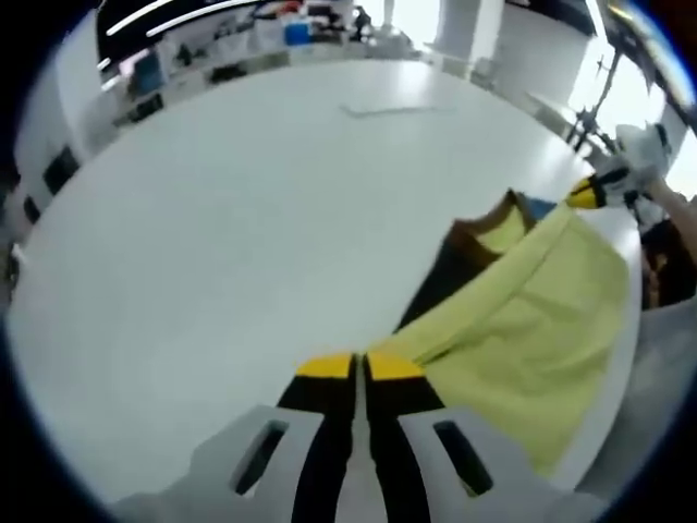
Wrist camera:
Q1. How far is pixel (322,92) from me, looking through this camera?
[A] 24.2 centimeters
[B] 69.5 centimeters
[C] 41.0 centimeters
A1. C

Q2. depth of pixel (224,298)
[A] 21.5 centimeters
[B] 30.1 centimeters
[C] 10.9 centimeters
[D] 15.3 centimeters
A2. D

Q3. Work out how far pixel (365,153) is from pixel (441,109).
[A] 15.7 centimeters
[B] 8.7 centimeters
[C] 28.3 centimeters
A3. C

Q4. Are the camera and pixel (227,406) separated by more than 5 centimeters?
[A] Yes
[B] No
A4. A

